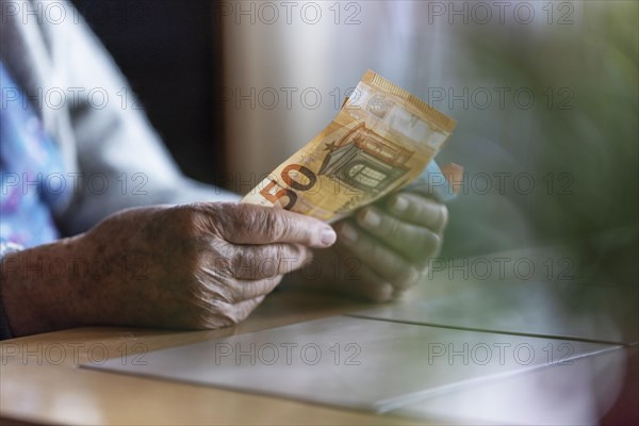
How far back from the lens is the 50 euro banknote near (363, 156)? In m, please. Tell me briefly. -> The range from the camera to the 50 euro banknote near (363, 156) is 0.631 metres.
